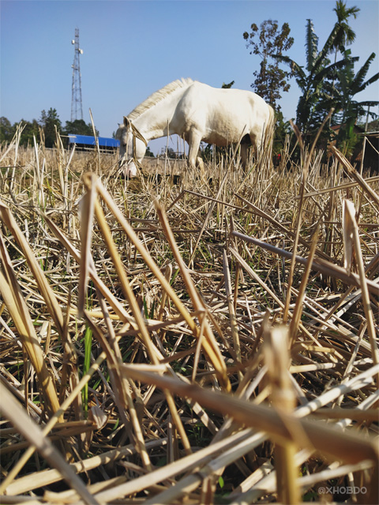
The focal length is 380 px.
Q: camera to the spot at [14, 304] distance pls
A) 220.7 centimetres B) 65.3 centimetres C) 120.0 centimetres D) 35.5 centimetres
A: C) 120.0 centimetres
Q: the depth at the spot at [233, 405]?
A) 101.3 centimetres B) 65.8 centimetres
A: A) 101.3 centimetres
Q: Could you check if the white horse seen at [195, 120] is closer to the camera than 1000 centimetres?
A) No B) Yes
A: B) Yes
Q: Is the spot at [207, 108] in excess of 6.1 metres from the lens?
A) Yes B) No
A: B) No
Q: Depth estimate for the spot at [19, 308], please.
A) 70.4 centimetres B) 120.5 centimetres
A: B) 120.5 centimetres
